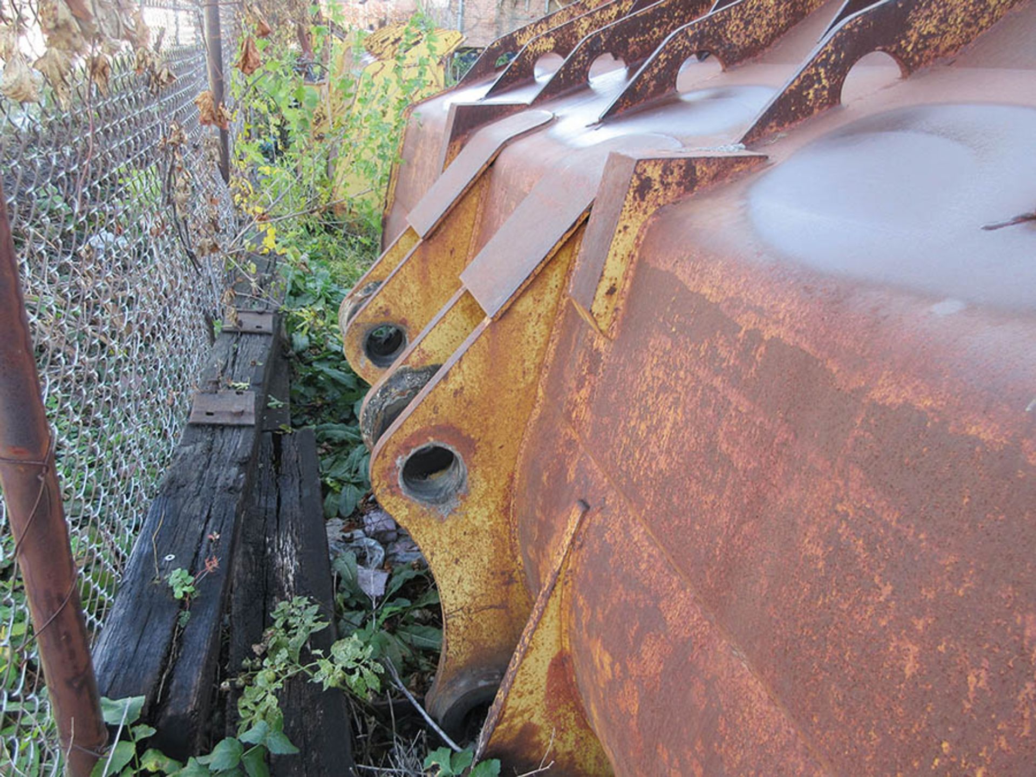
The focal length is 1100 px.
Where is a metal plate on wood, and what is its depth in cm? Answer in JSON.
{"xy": [224, 408], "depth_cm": 332.0}
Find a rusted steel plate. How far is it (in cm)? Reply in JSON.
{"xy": [470, 488], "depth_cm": 234.4}
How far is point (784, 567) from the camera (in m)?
1.534
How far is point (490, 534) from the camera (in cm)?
238.9
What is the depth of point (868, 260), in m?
1.552
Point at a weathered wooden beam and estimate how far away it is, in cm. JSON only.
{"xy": [188, 545], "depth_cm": 267.1}
